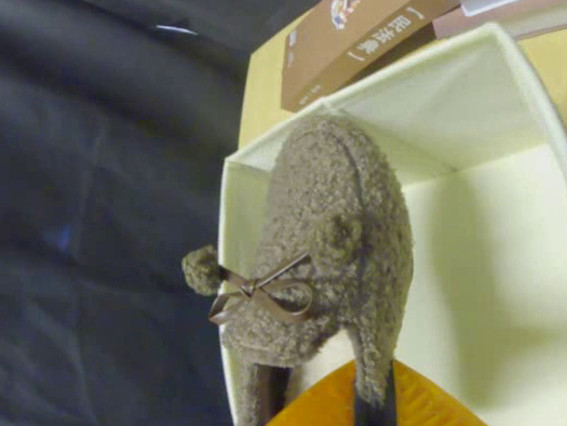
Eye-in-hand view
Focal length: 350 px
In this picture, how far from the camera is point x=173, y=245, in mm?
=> Around 727 millimetres.
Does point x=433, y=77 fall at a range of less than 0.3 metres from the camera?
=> yes
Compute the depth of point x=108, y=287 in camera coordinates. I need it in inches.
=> Around 24.4 inches.
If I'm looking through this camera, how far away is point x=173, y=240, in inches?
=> 28.7 inches from the camera.
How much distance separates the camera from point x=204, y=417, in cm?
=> Maybe 63.0 centimetres.
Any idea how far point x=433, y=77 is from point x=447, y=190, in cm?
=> Looks like 16.3 centimetres.
